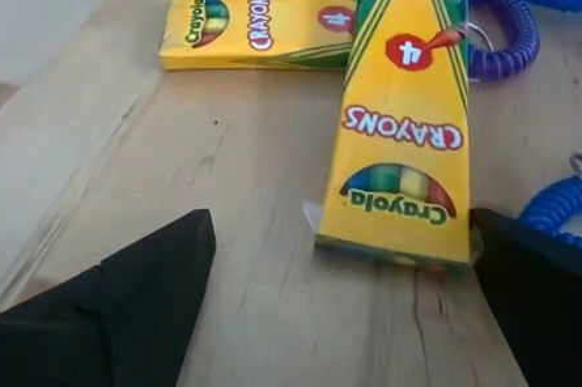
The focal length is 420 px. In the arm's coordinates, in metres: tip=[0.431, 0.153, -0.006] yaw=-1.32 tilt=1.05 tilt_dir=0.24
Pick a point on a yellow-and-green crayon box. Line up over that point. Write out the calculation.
Yellow-and-green crayon box: at (400, 124)
Spot straight below the gripper: (350, 222)
Error right in the picture ≈ 0.013 m
Error up in the picture ≈ 0.023 m
Picture right, in the arm's axes = (cos(yaw), sin(yaw)) = (cos(-1.32), sin(-1.32)) = (0.248, -0.969)
Picture up, in the arm's axes = (-sin(yaw), cos(yaw)) = (0.969, 0.248)
Move = error right × picture right + error up × picture up = 0.013 × (0.248, -0.969) + 0.023 × (0.969, 0.248) = (0.026, -0.007) m
Goal = tip + move = (0.431, 0.153) + (0.026, -0.007) = (0.457, 0.146) m
Distance to move = √(0.026² + (-0.007)²) = 0.027 m
Lined up already (within 0.02 m)? 0.027 ≥ 0.02, so no
